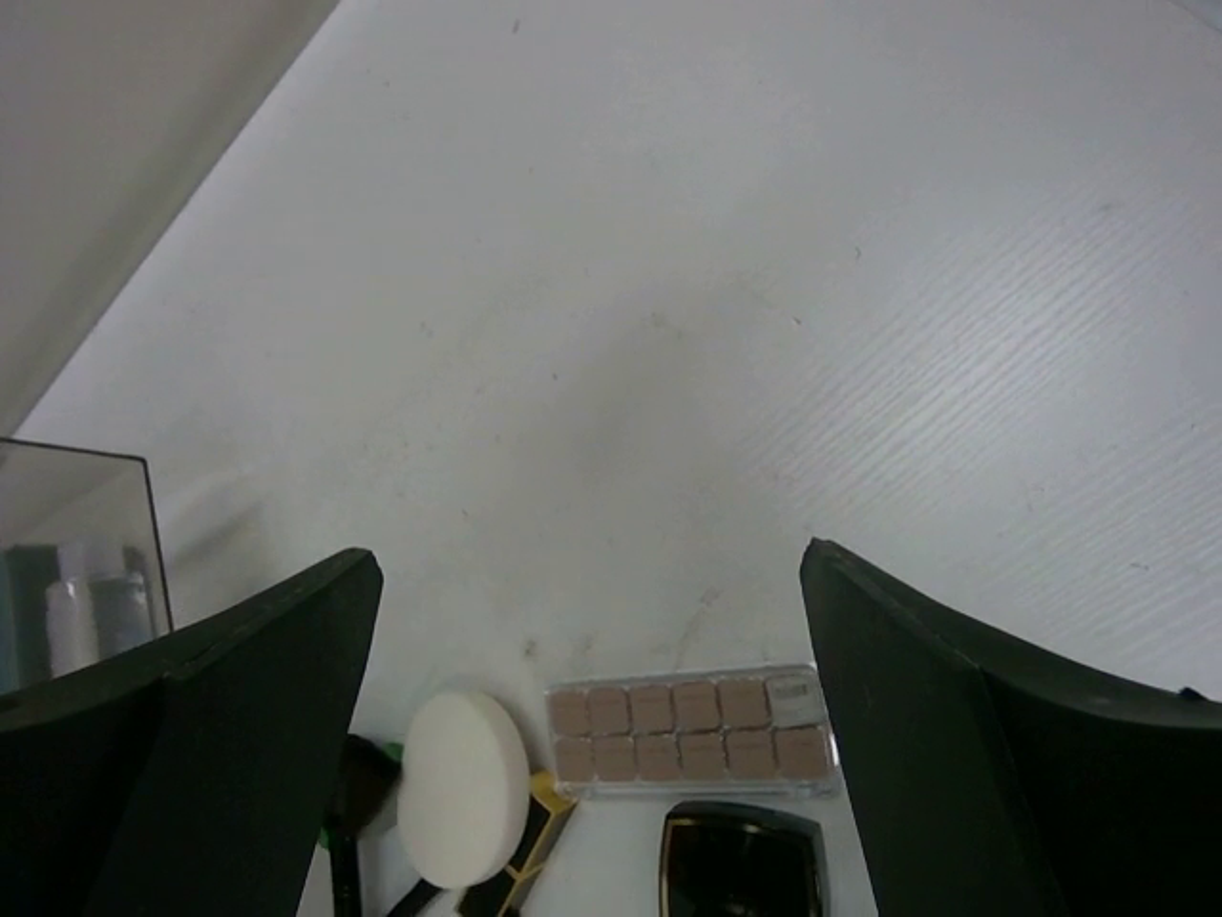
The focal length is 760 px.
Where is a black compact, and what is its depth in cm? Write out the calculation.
Location: (736, 860)
Opposite edges: (661, 858), (821, 858)
Size in the image = 821 - 661 = 160 px
True size ≈ 6.5 cm
Distance = focal length * true size / size in the image = 760 * 6.5 / 160 = 30.9 cm
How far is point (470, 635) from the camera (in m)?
0.389
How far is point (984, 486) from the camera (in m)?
0.286
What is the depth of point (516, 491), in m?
0.386
